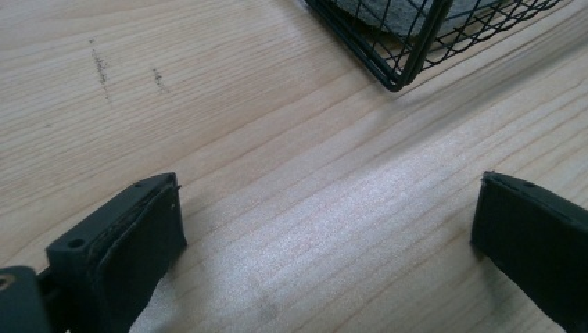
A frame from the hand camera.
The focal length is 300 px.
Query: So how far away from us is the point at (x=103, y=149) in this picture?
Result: 111 millimetres
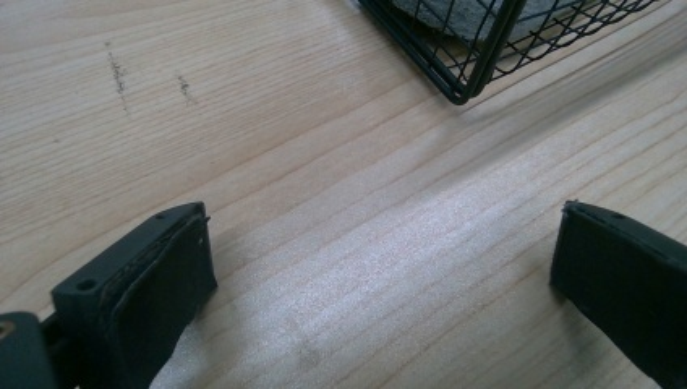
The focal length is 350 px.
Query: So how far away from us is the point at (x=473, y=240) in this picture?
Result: 101 millimetres
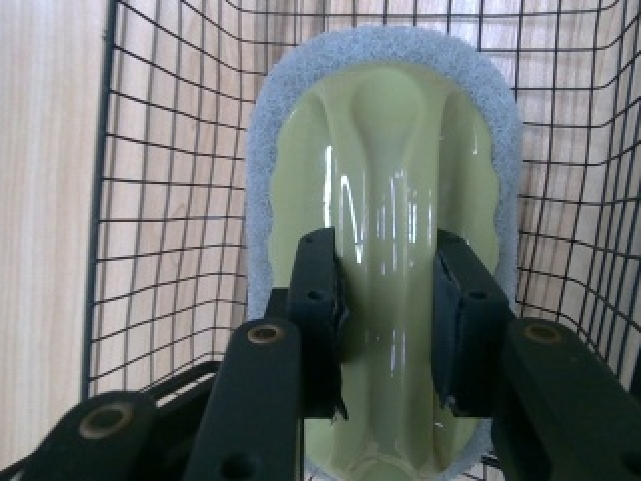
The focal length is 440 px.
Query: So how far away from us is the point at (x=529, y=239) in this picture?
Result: 158 millimetres
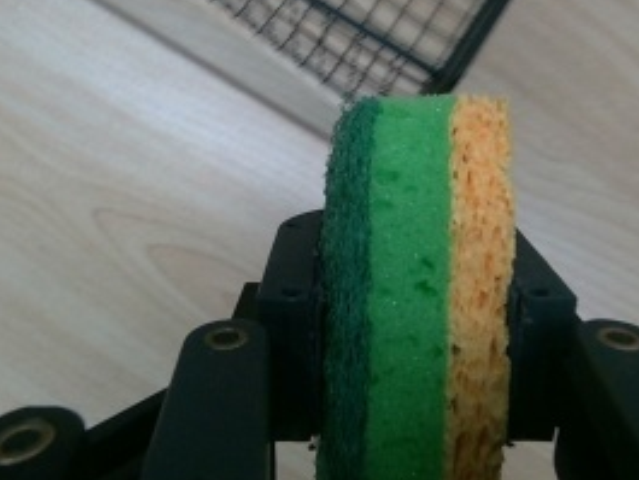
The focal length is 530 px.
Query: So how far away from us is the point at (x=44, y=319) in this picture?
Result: 229 millimetres
